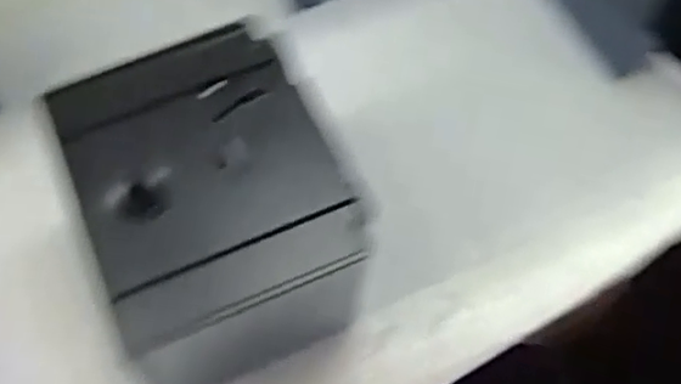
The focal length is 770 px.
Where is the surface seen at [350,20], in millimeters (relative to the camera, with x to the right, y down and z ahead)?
(8, -140, 625)

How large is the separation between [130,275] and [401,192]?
0.282 meters

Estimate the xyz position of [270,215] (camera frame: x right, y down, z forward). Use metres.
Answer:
(-0.035, 0.012, 0.384)

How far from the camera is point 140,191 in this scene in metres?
0.383

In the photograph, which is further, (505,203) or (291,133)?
(505,203)

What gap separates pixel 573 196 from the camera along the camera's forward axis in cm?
56.9

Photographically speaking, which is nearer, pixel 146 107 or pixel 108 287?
pixel 108 287

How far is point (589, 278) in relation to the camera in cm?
53.2

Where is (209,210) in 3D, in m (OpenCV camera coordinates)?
(-0.065, 0.009, 0.383)

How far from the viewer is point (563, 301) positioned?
525 millimetres

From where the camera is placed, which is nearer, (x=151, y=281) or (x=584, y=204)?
(x=151, y=281)

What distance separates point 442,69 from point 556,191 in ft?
0.431

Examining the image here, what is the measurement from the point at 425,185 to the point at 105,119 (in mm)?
278

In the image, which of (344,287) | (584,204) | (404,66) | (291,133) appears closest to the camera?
(291,133)

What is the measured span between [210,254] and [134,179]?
5.6 centimetres

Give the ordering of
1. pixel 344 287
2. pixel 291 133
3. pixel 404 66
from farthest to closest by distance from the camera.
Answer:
pixel 404 66
pixel 344 287
pixel 291 133

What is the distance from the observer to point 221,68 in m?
0.421

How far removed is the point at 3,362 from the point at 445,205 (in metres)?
0.332

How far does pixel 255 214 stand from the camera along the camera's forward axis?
384 mm

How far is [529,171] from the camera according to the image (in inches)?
23.08

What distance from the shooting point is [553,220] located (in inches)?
22.28

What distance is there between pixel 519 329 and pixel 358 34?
26.5cm

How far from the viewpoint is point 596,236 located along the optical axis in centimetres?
54.9
